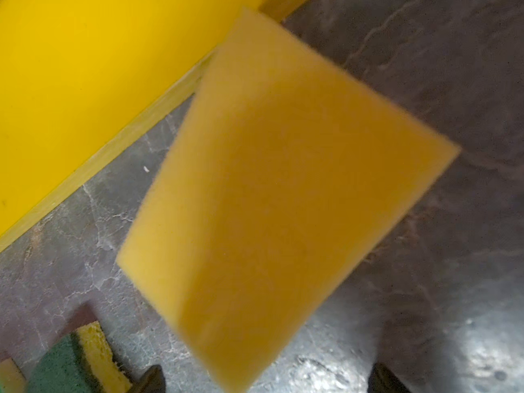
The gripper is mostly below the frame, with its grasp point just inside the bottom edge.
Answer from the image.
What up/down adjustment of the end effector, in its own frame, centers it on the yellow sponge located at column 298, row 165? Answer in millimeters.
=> Go 69 mm up.
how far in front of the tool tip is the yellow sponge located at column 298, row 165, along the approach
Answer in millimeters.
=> Looks like 13 mm.
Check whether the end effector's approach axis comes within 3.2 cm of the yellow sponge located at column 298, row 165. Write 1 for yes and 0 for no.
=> 0
